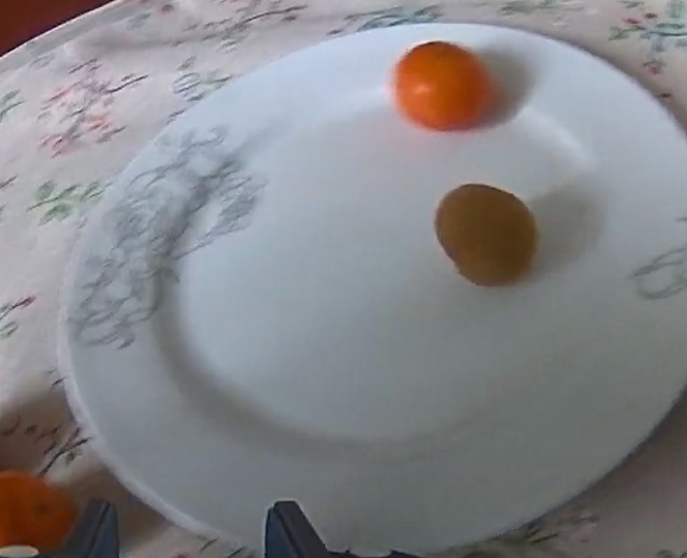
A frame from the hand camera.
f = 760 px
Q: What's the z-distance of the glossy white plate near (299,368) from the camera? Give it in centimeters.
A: approx. 21.8cm
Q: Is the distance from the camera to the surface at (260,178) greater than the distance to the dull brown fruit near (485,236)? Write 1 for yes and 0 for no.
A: 1
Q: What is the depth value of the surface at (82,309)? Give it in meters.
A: approx. 0.238m
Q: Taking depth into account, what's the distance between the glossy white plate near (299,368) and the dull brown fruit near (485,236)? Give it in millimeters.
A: approx. 64mm
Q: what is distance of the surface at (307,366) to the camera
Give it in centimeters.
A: approx. 21.7cm
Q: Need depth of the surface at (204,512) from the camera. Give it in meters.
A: approx. 0.184m
